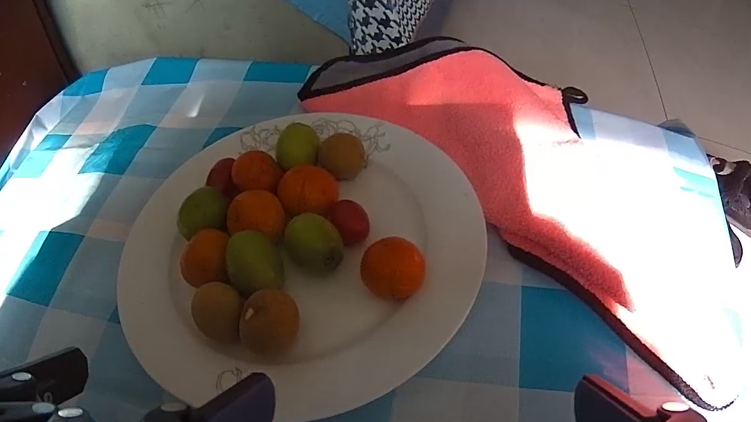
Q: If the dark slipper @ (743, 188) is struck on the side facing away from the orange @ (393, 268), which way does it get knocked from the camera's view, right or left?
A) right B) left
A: B
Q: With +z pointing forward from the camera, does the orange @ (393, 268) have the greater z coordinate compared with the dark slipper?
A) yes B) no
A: B
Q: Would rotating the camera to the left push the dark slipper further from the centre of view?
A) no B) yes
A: B
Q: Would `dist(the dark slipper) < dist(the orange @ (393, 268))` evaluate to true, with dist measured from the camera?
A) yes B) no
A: B
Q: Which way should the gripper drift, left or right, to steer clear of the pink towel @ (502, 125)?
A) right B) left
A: B
